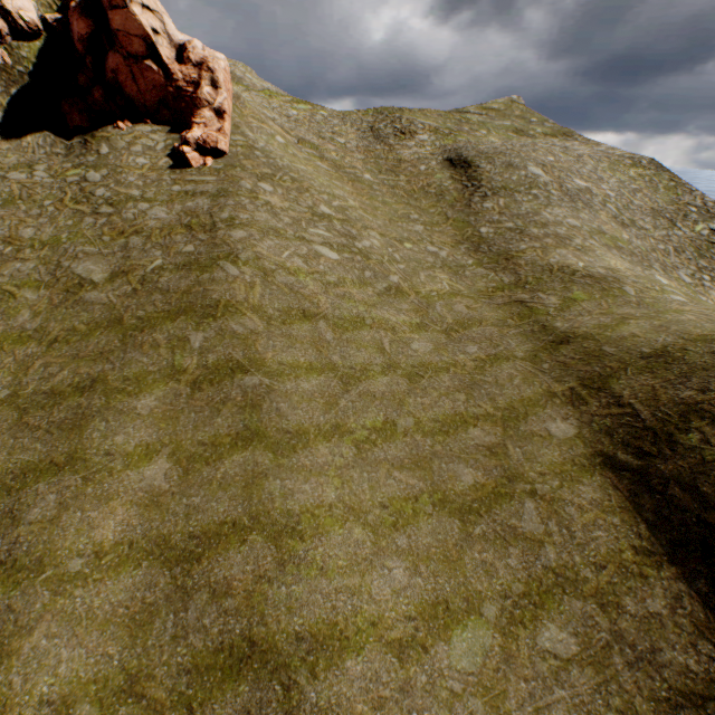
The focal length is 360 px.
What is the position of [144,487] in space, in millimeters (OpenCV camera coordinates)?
(-6962, 4258, 11695)

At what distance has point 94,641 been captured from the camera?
30.2 feet

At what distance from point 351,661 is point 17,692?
7955 mm

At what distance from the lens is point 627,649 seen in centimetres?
971

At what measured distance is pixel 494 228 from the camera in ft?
88.2

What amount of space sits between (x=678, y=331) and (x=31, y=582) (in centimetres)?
2483

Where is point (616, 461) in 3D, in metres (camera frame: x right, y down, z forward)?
(9.22, 3.72, 12.74)

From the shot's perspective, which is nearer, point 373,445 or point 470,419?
point 373,445

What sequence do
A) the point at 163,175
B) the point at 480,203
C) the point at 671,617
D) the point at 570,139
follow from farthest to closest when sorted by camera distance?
the point at 570,139
the point at 480,203
the point at 163,175
the point at 671,617

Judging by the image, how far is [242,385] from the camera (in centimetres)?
1419

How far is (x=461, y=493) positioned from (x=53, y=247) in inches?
891

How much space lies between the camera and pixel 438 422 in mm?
14625

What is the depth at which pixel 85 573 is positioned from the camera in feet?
33.0

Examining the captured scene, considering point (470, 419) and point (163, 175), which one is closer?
point (470, 419)

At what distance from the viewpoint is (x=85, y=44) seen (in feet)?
76.3

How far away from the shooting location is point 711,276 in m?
29.8

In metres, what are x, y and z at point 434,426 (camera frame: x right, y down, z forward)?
(3.10, 2.78, 14.48)

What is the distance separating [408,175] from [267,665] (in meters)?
36.2

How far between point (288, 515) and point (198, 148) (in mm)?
23488

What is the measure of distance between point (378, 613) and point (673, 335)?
1634 cm

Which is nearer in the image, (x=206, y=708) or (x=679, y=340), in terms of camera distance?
(x=206, y=708)

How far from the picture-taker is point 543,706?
9.20 metres

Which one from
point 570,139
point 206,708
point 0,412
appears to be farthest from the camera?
point 570,139
